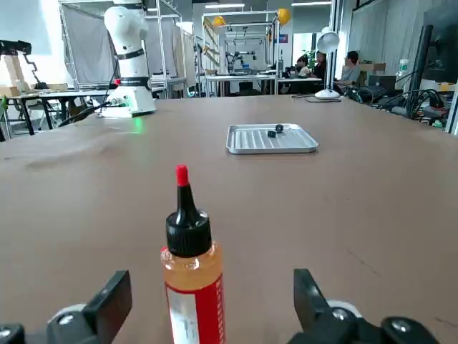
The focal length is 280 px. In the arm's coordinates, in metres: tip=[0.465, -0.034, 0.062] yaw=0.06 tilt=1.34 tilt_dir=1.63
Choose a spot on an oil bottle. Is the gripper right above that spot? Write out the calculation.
Oil bottle: at (189, 272)
Going straight down, the gripper lands at: (214, 270)
Gap right in the image ≈ -0.011 m
Gap up in the image ≈ -0.017 m
Image right, in the arm's axes = (cos(yaw), sin(yaw)) = (cos(0.06), sin(0.06)) = (0.998, 0.060)
Image up, in the arm's axes = (-sin(yaw), cos(yaw)) = (-0.060, 0.998)
Move = gap right × image right + gap up × image up = -0.011 × (0.998, 0.060) + (-0.017) × (-0.060, 0.998) = (-0.010, -0.018) m
Goal = tip + move = (0.465, -0.034) + (-0.010, -0.018) = (0.455, -0.052) m
Length of the move = √((-0.010)² + (-0.018)²) = 0.021 m
Lined up (within 0.02 m)? 0.021 ≥ 0.02, so no
